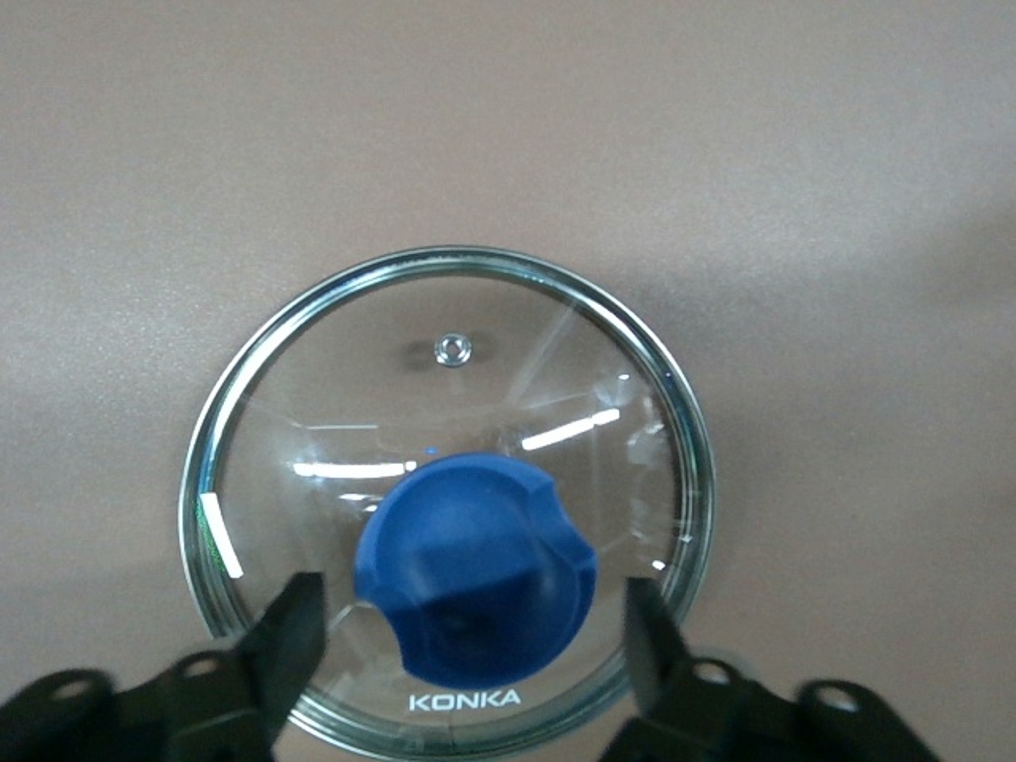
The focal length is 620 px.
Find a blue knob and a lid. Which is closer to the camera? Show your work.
Blue knob: at (478, 542), depth ~ 15.6 cm
Lid: at (462, 399), depth ~ 20.4 cm
Compare the depths: 15.6 < 20.4
Closer to the camera: blue knob
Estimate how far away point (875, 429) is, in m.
0.23
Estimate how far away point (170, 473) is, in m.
0.19
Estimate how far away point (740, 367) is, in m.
0.22
